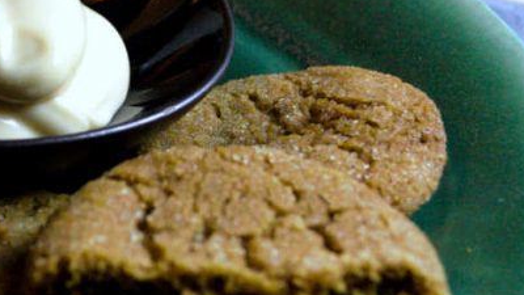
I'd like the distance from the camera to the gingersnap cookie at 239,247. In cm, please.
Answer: 29.7
